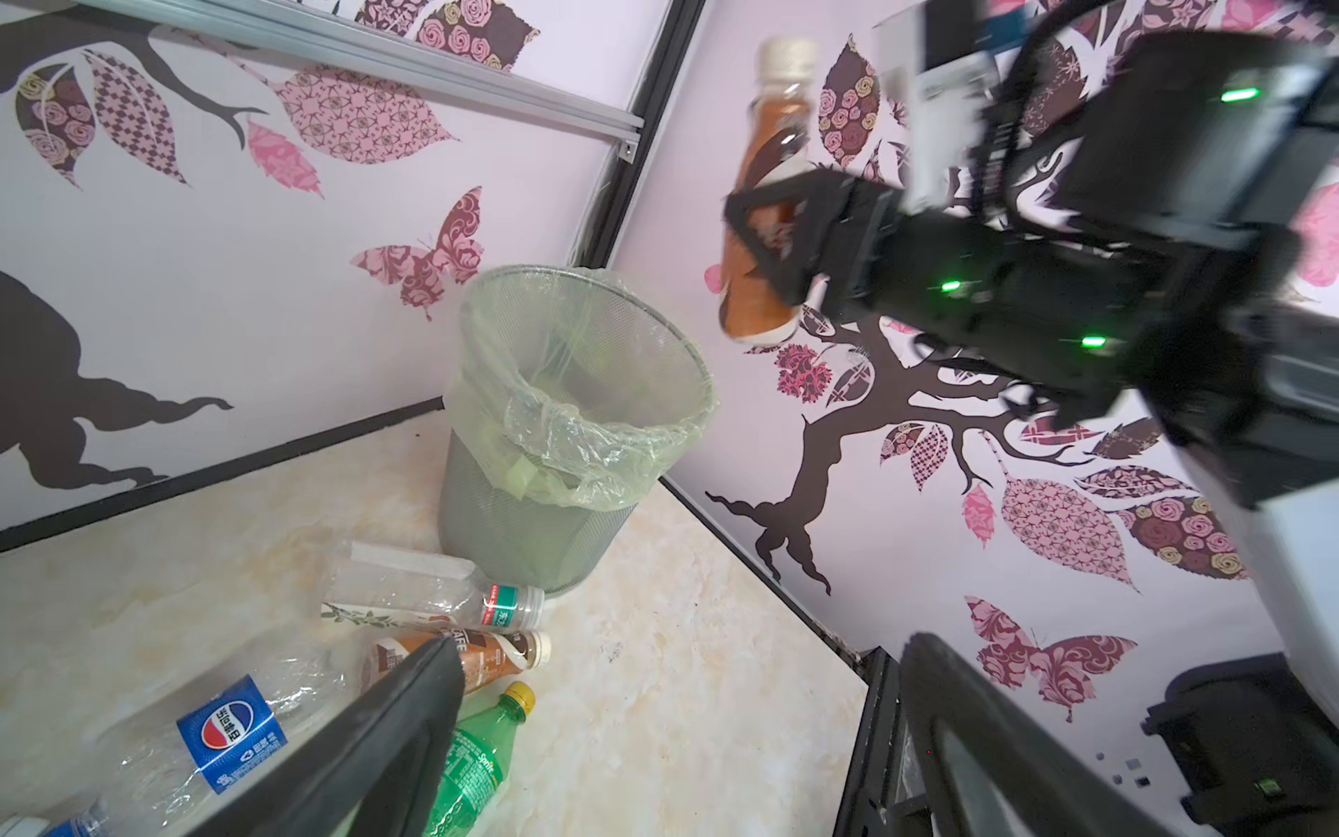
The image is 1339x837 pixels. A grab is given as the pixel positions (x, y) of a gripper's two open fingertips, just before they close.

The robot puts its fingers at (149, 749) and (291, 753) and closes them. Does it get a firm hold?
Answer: Yes

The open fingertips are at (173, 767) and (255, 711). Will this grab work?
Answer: No

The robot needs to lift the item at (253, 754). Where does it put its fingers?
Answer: [[200, 699], [280, 771]]

